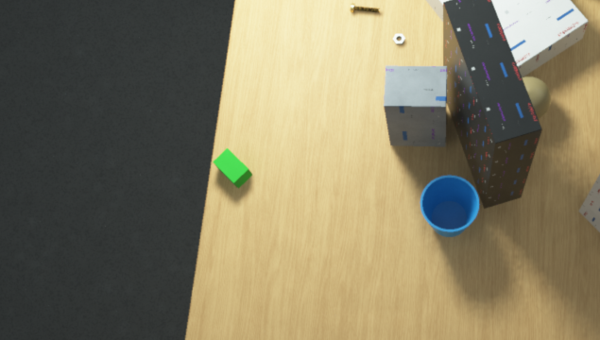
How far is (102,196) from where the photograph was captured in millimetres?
2117

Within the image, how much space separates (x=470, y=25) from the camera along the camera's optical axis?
42.46 inches

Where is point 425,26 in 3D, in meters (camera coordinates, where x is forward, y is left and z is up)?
(1.411, -0.202, 0.230)

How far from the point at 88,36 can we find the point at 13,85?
22.4 cm

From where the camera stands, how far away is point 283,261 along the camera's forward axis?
1330mm

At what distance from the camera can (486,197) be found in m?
1.250

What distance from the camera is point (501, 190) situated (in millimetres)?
1233

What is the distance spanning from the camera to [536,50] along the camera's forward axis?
4.286 ft

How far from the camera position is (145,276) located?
2041 millimetres

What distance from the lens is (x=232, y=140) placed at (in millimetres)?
1403

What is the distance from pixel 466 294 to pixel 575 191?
0.737 ft

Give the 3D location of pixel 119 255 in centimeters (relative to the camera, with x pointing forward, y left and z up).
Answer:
(206.6, 41.9, -19.9)

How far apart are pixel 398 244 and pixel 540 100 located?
0.974 ft

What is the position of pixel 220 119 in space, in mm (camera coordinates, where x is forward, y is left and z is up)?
(1417, 127, 81)

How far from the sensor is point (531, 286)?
1263mm
